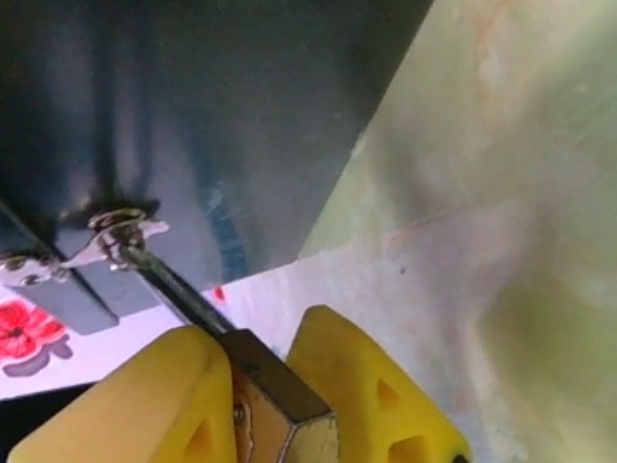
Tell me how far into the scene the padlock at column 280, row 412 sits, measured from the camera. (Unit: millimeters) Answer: 92 mm
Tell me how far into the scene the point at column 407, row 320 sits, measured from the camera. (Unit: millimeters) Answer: 158 mm
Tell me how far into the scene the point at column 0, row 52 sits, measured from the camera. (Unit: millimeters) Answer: 78 mm
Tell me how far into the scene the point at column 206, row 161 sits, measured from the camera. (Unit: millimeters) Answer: 128 mm
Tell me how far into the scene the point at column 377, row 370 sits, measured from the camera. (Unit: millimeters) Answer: 115 mm
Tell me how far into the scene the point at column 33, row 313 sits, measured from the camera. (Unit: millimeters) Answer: 737 mm
